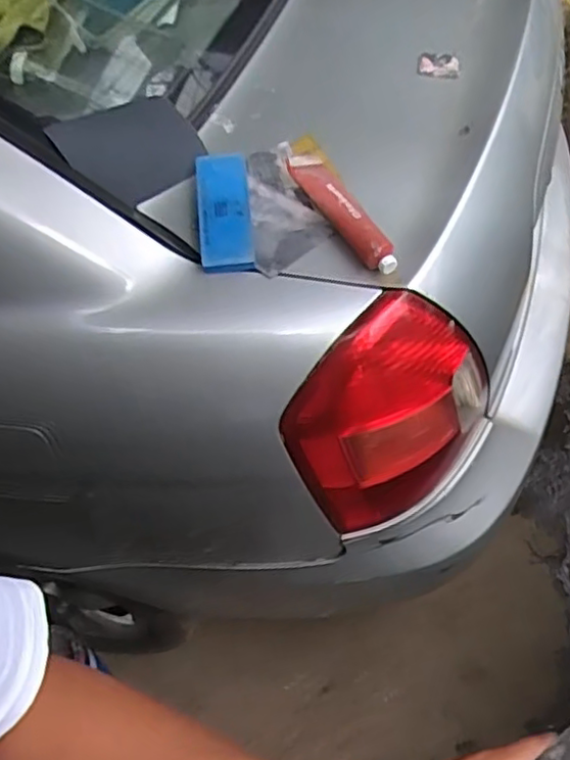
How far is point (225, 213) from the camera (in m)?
0.696
